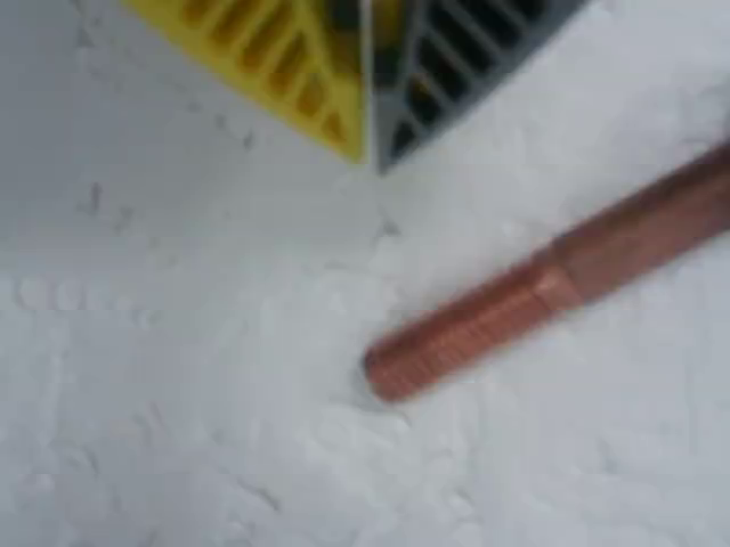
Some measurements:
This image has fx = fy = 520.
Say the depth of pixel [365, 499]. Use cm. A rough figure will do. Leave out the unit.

14

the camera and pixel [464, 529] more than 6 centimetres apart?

Yep.

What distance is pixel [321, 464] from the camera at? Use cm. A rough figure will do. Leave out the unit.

14

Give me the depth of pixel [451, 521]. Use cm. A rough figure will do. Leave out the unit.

14

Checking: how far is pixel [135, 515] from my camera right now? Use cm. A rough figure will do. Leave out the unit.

14

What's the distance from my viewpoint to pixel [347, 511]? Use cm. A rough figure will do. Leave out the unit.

14

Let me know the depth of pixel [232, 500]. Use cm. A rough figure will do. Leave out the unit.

14

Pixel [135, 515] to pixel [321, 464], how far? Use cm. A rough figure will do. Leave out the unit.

5

